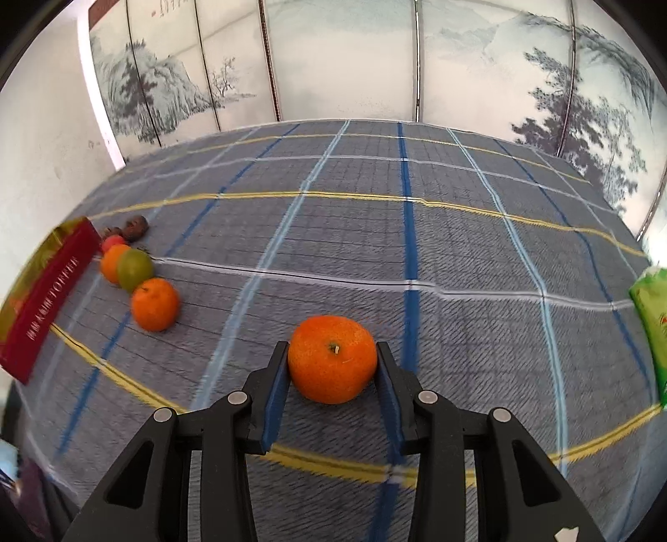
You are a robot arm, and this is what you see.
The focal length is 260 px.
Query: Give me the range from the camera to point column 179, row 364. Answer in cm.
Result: About 13.1 cm.
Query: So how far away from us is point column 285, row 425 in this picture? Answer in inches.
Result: About 4.2 in.
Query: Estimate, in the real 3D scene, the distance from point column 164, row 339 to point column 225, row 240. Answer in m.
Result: About 0.100 m.
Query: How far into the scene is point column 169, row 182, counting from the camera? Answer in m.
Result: About 0.338 m.
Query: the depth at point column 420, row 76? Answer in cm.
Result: About 56.2 cm.
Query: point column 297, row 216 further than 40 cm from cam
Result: No.
